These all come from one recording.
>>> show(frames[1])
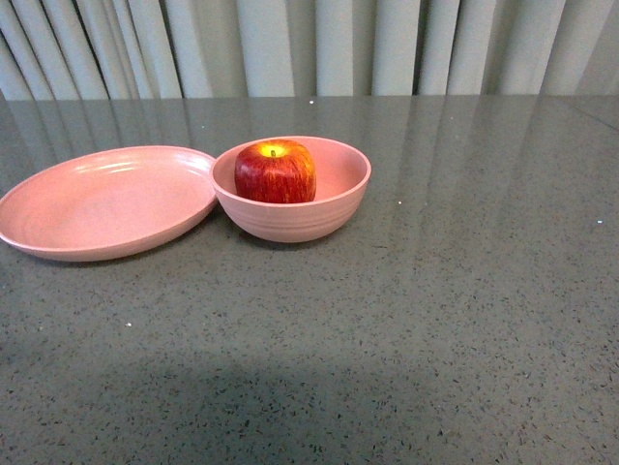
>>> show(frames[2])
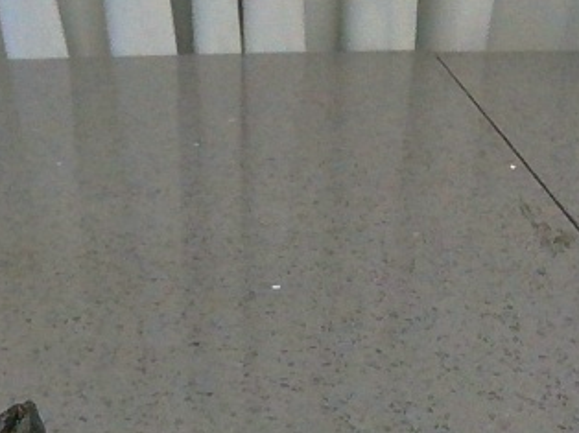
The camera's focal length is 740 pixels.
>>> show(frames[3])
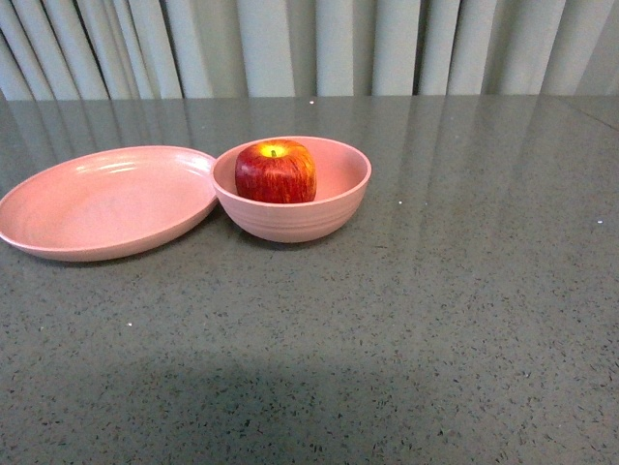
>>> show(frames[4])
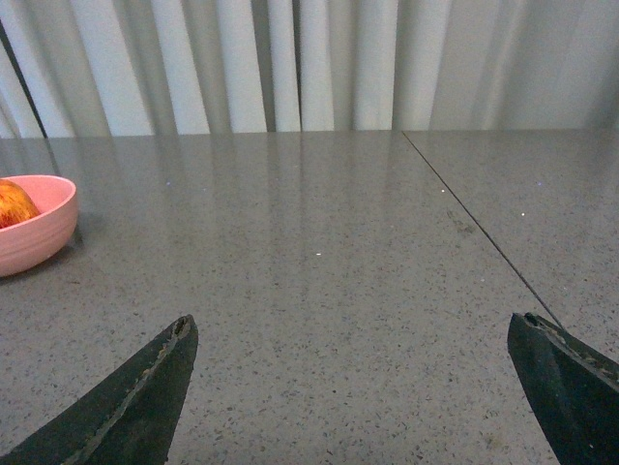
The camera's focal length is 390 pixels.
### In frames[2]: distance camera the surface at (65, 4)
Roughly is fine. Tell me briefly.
The surface at (65, 4) appears at a camera distance of 0.71m.

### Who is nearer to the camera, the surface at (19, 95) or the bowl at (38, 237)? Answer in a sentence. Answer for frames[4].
Comparing the surface at (19, 95) with the bowl at (38, 237), the nearer to the camera is the bowl at (38, 237).

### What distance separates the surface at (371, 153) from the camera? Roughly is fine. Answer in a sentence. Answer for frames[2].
The z-distance from the camera to the surface at (371, 153) is 0.51m.

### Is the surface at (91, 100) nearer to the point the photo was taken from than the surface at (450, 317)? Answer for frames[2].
No.

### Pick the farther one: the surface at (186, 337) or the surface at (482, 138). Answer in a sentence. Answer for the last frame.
Between the surface at (186, 337) and the surface at (482, 138), the one lying at greater depth is the surface at (482, 138).

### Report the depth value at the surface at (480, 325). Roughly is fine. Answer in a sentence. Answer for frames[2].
The distance from the camera to the surface at (480, 325) is 0.33m.

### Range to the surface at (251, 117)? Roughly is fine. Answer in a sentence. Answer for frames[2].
Relative to the camera, the surface at (251, 117) sits at a depth of 0.57m.

